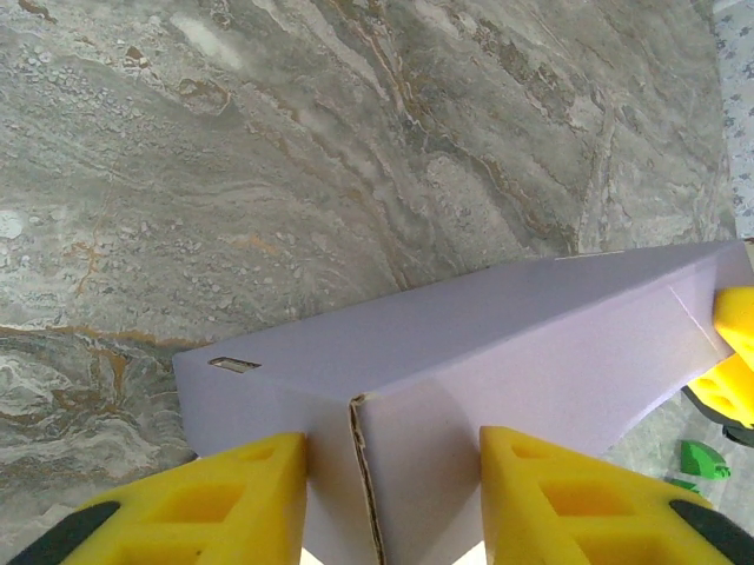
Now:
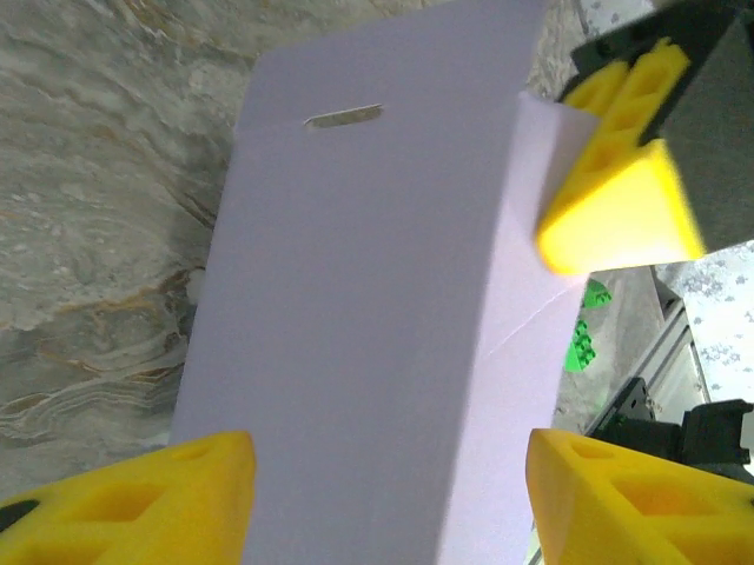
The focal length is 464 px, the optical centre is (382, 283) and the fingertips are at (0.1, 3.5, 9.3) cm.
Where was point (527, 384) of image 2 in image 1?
out of view
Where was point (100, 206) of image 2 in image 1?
[335, 260]
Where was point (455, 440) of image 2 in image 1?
out of view
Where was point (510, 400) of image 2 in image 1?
out of view
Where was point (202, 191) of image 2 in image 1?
[411, 267]
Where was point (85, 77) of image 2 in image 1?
[356, 145]
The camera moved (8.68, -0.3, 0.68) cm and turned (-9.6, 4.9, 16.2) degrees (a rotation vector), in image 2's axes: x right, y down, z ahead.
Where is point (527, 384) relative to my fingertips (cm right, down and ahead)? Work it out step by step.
Match in image 1: out of view, so can't triangulate
Depth ≈ 13.1 cm
Right of the camera = (x − centre x) × depth / focal length = (527 − 382) × 13.1 / 464 = 4.1 cm
Down from the camera = (y − centre y) × depth / focal length = (384 − 283) × 13.1 / 464 = 2.9 cm
Offset = (right, down, depth) − fingertips = (4.1, 2.9, 13.1) − (0.1, 3.5, 9.3) = (4.0, -0.6, 3.8) cm
Between the fingers? no
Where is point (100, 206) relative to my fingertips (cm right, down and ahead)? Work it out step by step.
Match in image 1: (335, 260)
Lens distortion: small
With the camera's turn undone = (335, 260) rotated by (9.6, -4.9, -16.2) degrees = (278, 201)
Disparity in x = 278 − 100 = 178 px
Pixels from centre = 278 − 382 = -104 px
Depth = (focal length × move right − pixels from centre × move ahead) / disparity = (464 × 8.68 − (-104) × 0.68) / 178 = (4027.52 − (-70.72)) / 178 = 4098.24 / 178 = 23.0 cm
Right of the camera ≈ -14.2 cm
Down from the camera ≈ -3.9 cm
Offset = (right, down, depth) − fingertips = (-14.2, -3.9, 23.0) − (0.1, 3.5, 9.3) = (-14.3, -7.4, 13.7) cm
Between the fingers? no
